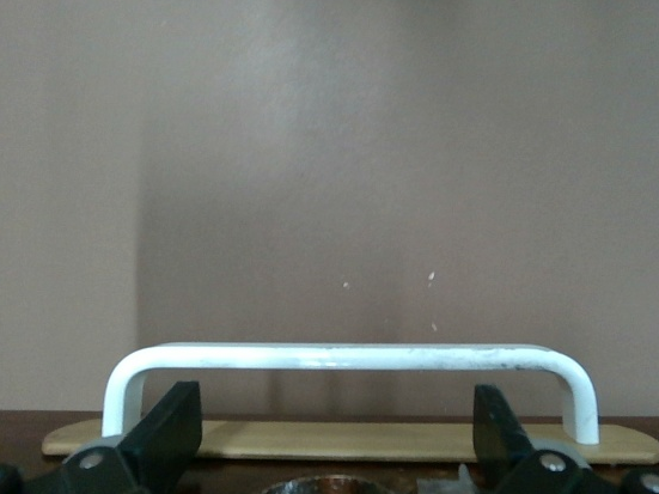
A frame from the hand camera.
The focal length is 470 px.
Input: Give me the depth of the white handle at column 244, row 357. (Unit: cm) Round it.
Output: Around 16 cm
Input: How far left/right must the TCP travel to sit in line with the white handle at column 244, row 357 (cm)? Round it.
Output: 3 cm to the left
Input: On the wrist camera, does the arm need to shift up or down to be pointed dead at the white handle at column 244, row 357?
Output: Up
